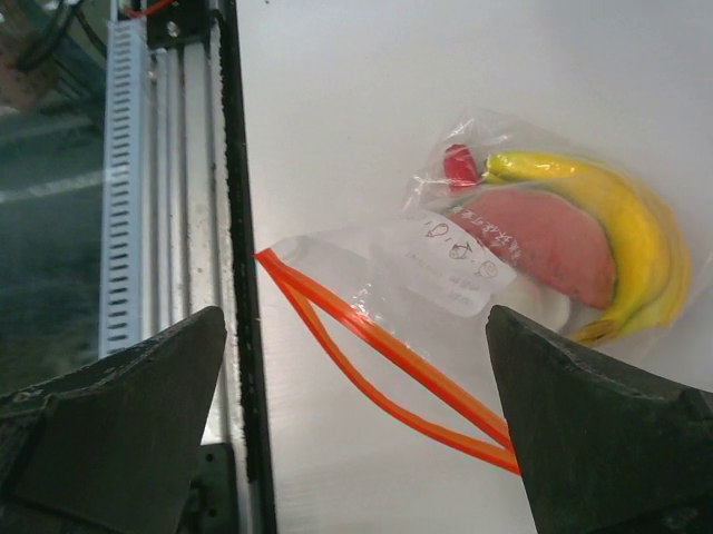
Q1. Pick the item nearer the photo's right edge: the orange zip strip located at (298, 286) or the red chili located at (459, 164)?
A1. The red chili

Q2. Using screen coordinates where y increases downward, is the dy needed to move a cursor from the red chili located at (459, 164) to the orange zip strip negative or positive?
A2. Positive

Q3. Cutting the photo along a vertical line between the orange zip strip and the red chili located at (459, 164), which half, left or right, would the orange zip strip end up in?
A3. Left

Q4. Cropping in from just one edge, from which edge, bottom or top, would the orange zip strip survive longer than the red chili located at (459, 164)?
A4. Top

